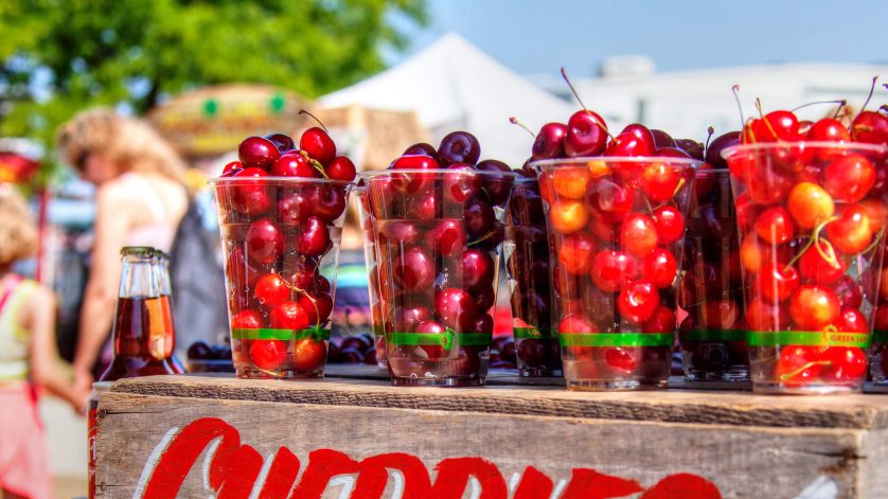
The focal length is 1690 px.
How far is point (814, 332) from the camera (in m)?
0.969
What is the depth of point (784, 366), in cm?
97.9
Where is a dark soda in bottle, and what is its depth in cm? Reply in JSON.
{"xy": [135, 338], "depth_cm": 127.1}
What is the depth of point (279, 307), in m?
1.145
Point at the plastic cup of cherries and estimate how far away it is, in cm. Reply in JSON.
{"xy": [811, 247], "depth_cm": 96.5}
